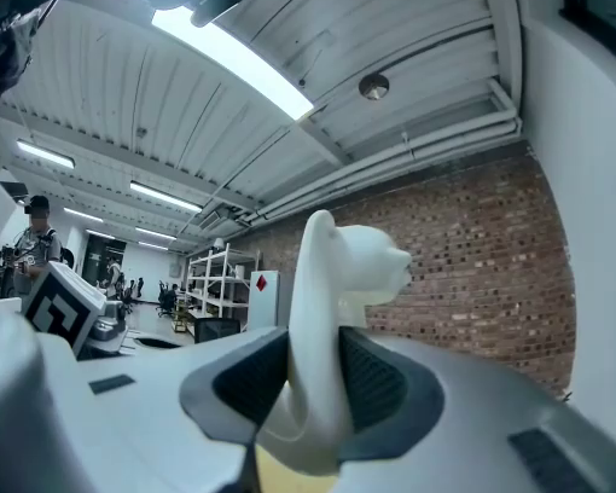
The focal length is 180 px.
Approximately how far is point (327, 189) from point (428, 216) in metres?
1.090

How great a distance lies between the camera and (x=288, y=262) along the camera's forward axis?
2.615m

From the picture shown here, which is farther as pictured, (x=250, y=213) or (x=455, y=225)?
(x=250, y=213)

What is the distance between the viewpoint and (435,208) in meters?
1.410

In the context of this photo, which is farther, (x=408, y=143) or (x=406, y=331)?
(x=406, y=331)

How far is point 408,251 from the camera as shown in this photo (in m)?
1.524

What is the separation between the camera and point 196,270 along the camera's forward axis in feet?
14.885

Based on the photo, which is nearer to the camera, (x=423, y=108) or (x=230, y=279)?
(x=423, y=108)

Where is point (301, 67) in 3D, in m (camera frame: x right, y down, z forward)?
(-0.063, -1.305, 0.991)

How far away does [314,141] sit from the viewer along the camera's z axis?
5.048 feet

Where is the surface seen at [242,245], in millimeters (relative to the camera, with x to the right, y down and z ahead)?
(-1378, -5, 3721)

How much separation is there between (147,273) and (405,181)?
638.5cm

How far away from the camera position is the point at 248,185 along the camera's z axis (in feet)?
8.635

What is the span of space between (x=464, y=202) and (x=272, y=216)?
2.419 m

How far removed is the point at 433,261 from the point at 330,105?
1.614m

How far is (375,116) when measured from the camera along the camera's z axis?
1.379 metres

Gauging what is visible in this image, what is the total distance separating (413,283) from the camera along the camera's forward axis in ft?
4.728
